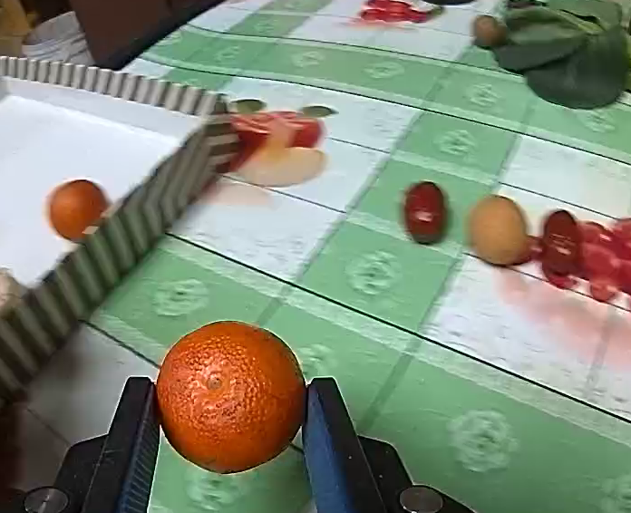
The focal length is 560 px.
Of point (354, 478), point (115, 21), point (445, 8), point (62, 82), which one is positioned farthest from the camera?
point (115, 21)

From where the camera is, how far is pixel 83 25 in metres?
1.564

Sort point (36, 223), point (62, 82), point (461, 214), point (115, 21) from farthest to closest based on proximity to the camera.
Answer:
point (115, 21), point (62, 82), point (36, 223), point (461, 214)

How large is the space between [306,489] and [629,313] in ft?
0.460

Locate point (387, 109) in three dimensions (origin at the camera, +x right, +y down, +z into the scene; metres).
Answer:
(0.043, -0.083, 0.312)

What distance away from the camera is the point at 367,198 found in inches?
10.30

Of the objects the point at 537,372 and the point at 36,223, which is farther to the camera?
the point at 36,223

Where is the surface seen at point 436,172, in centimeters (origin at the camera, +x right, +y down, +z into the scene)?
(6.0, -4.0, 26.8)

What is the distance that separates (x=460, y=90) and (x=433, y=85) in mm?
17

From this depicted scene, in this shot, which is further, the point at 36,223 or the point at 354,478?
the point at 36,223

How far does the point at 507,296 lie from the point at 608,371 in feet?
0.167

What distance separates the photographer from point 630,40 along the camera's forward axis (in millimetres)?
283

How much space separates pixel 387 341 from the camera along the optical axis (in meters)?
0.206

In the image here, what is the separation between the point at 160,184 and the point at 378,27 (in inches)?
9.22

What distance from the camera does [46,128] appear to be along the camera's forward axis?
13.18 inches

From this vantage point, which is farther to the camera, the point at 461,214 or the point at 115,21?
the point at 115,21

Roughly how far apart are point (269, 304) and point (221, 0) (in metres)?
0.367

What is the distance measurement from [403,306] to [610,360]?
3.31 inches

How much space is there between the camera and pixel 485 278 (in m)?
0.220

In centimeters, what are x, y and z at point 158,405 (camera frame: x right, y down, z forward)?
(-3.2, 3.1, 11.0)

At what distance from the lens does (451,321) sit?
0.208 meters

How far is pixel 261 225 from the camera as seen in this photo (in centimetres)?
25.8

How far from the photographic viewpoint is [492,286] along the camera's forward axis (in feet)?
0.710
